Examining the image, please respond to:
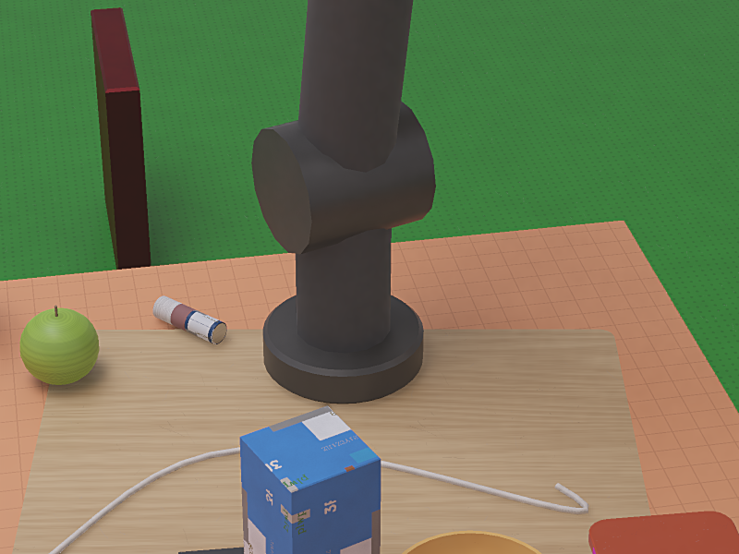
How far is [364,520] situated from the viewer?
1321 millimetres

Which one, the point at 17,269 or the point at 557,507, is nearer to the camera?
the point at 557,507

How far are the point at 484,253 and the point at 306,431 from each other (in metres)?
0.58

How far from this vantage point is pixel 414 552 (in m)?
1.44

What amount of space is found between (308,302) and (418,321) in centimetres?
11.1

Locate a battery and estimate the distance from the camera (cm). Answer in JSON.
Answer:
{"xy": [189, 319], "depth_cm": 173.8}

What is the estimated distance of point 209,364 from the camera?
171.1cm

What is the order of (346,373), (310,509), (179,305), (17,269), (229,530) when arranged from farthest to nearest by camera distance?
(17,269)
(179,305)
(346,373)
(229,530)
(310,509)

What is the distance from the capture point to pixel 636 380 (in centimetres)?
169.4

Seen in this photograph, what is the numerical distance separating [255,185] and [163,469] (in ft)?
0.82

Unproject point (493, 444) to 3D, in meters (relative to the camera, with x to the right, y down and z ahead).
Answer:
(0.102, 0.137, 1.616)

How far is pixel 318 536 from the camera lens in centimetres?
130.5

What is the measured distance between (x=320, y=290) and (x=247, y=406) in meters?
0.12

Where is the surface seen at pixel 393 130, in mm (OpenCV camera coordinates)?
(19, -116, 1567)

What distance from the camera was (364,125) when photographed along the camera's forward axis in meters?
1.54

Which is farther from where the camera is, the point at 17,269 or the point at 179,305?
the point at 17,269

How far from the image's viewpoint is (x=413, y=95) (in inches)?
143.11

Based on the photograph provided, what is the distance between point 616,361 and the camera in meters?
1.72
